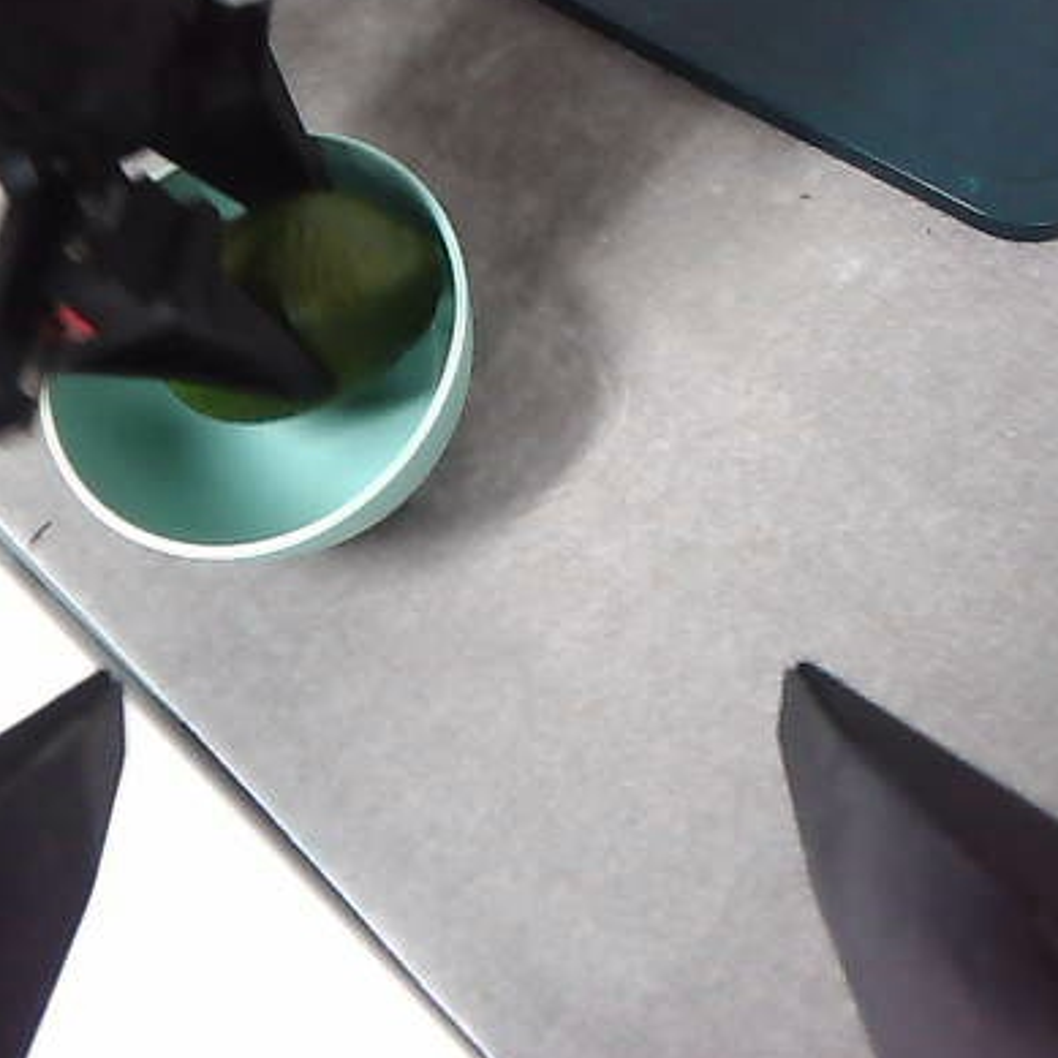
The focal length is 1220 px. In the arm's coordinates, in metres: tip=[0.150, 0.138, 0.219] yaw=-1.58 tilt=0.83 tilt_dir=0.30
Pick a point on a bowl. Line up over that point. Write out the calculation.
Bowl: at (349, 461)
Where the gripper would land: (706, 848)
Offset right in the picture ≈ -0.093 m
Offset up in the picture ≈ 0.105 m
Picture right, in the arm's axes = (cos(yaw), sin(yaw)) = (cos(-1.58), sin(-1.58)) = (-0.009, -1.000)
Picture up, in the arm's axes = (-sin(yaw), cos(yaw)) = (1.000, -0.009)
Move = offset right × picture right + offset up × picture up = -0.093 × (-0.009, -1.000) + 0.105 × (1.000, -0.009) = (0.106, 0.092) m
Goal = tip + move = (0.150, 0.138) + (0.106, 0.092) = (0.256, 0.230) m
Length of the move = √(0.106² + 0.092²) = 0.140 m
Lined up to begin with (within 0.02 m)? 0.140 ≥ 0.02, so no
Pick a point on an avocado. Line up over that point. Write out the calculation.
Avocado: at (333, 284)
Where the gripper would land: (706, 848)
Offset right in the picture ≈ -0.070 m
Offset up in the picture ≈ 0.123 m
Picture right, in the arm's axes = (cos(yaw), sin(yaw)) = (cos(-1.58), sin(-1.58)) = (-0.009, -1.000)
Picture up, in the arm's axes = (-sin(yaw), cos(yaw)) = (1.000, -0.009)
Move = offset right × picture right + offset up × picture up = -0.070 × (-0.009, -1.000) + 0.123 × (1.000, -0.009) = (0.124, 0.069) m
Goal = tip + move = (0.150, 0.138) + (0.124, 0.069) = (0.274, 0.207) m
Length of the move = √(0.124² + 0.069²) = 0.142 m
Lined up to begin with (within 0.02 m)? 0.142 ≥ 0.02, so no
